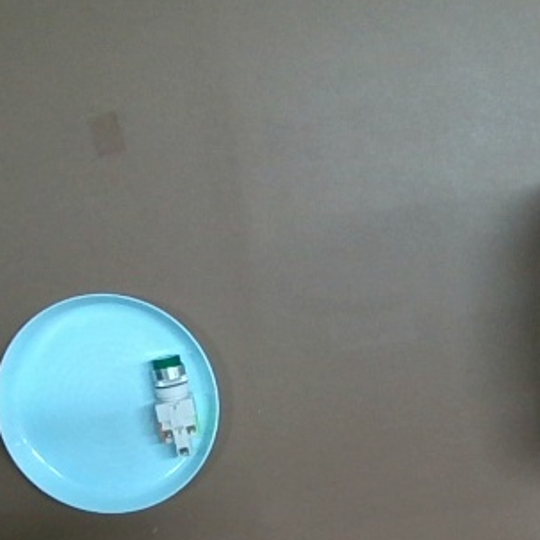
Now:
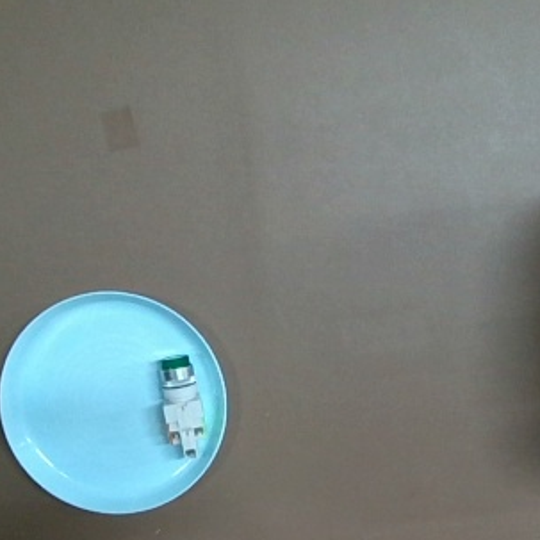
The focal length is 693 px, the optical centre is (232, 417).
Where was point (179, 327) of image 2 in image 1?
[169, 327]
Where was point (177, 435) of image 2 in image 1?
[170, 434]
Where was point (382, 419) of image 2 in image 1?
[374, 414]
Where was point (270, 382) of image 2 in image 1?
[261, 380]
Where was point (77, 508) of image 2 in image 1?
[75, 509]
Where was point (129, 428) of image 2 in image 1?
[123, 429]
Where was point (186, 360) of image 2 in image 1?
[177, 360]
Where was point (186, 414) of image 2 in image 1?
[178, 413]
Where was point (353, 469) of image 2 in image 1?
[347, 464]
